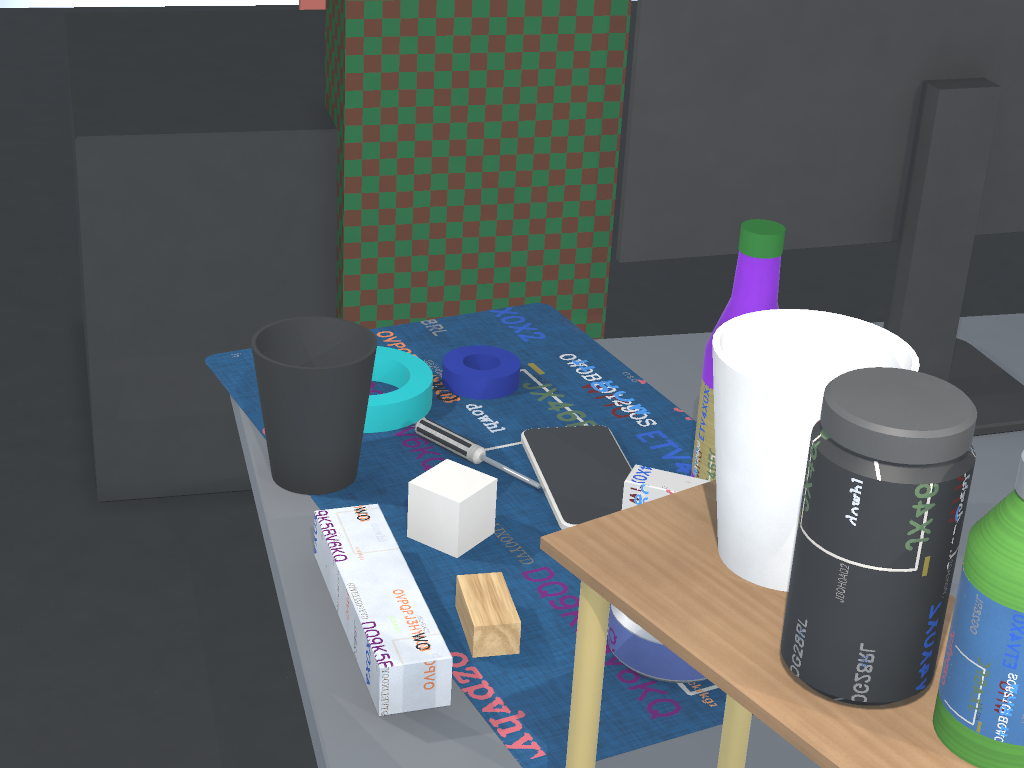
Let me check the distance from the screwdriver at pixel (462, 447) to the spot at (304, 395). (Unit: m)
~0.16 m

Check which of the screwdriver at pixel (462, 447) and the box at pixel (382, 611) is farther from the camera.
the screwdriver

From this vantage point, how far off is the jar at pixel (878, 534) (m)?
~0.65 m

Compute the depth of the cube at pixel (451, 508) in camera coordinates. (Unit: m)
~1.19 m

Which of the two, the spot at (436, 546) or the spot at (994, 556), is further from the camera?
the spot at (436, 546)

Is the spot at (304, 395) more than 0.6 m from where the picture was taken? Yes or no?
yes

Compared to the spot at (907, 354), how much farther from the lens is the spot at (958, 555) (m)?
~0.50 m

